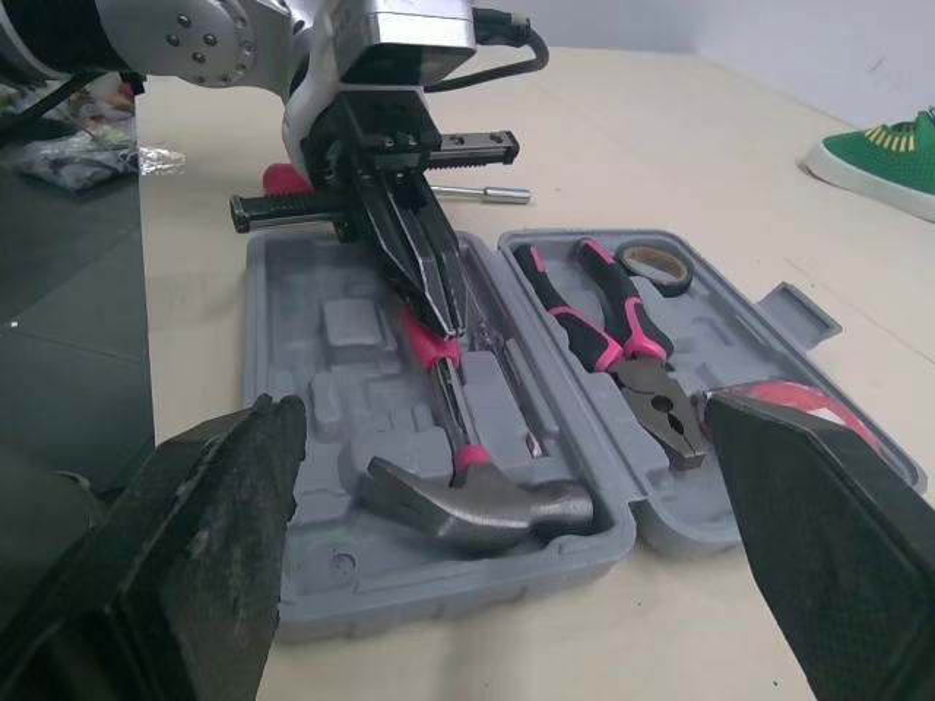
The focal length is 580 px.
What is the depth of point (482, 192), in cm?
38.7
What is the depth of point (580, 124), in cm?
54.3
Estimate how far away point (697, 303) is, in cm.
30.7
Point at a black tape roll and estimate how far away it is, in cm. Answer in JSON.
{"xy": [669, 270], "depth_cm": 32.6}
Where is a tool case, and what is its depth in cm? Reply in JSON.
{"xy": [326, 342], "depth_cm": 23.6}
